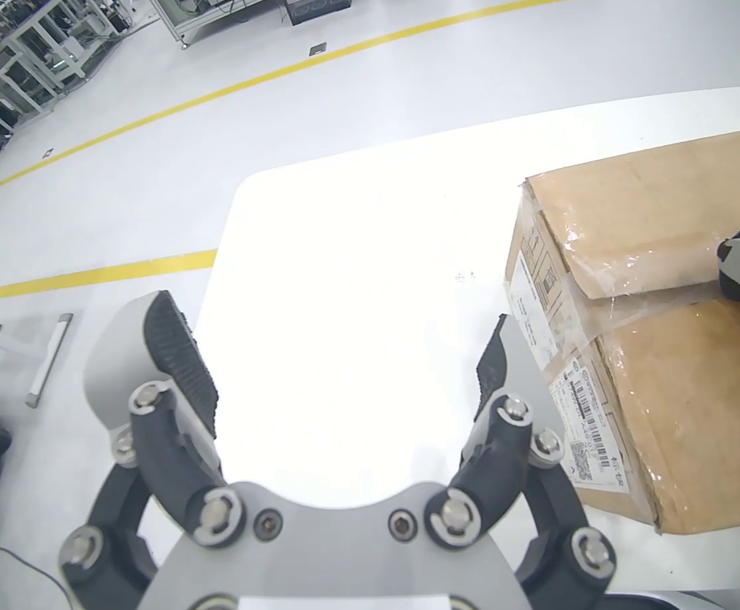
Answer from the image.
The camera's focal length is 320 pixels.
**Question:** What's the camera depth reading for point (238, 121)? Measure in inches.
**Answer:** Looks like 72.4 inches.

**Question:** point (529, 124) further from lens than point (670, 405)
True or false?
**Answer:** true

**Question:** What depth would a depth sensor at the camera report for point (138, 134)? Measure in inches.
**Answer:** 84.1 inches or so.

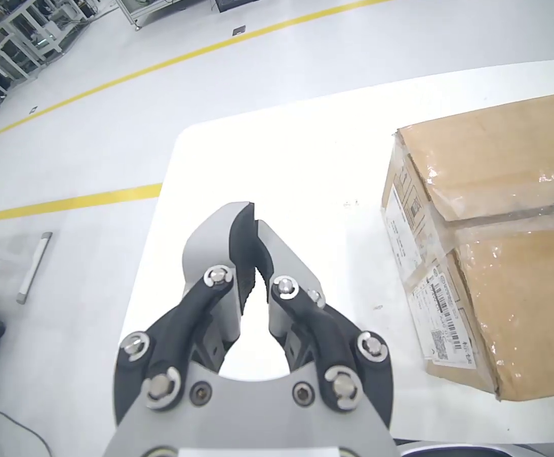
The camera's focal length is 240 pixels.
**Question:** What's the camera depth reading for point (119, 22)? Measure in inches.
**Answer:** Looks like 118.2 inches.

**Question:** point (354, 114) further from lens than point (213, 92)
True or false?
**Answer:** false

**Question:** What depth would a depth sensor at the camera report for point (418, 203)? Measure in inches.
**Answer:** 9.4 inches or so.

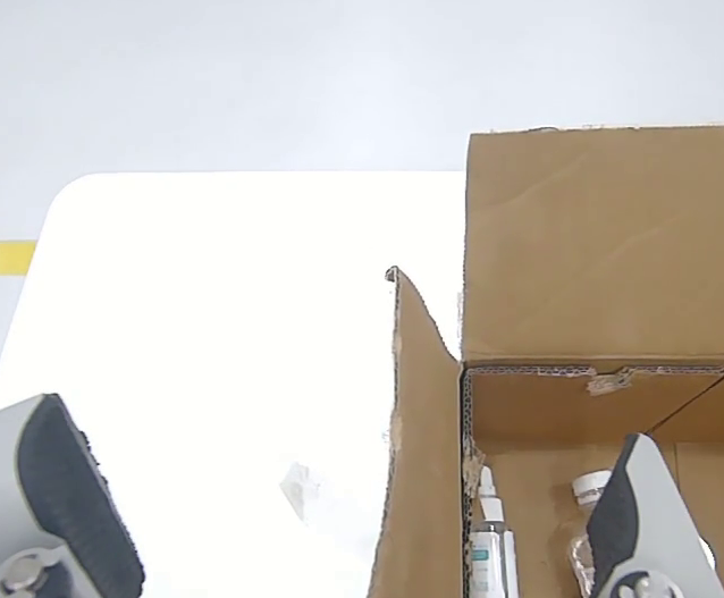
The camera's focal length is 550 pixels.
**Question:** What's the camera depth reading for point (434, 47)? Measure in inches.
**Answer:** Looks like 61.6 inches.

**Question:** point (346, 572) further from lens than point (520, 208)
True or false?
**Answer:** true

**Question:** What depth would a depth sensor at the camera report for point (558, 363)? Measure in inches.
**Answer:** 12.5 inches or so.

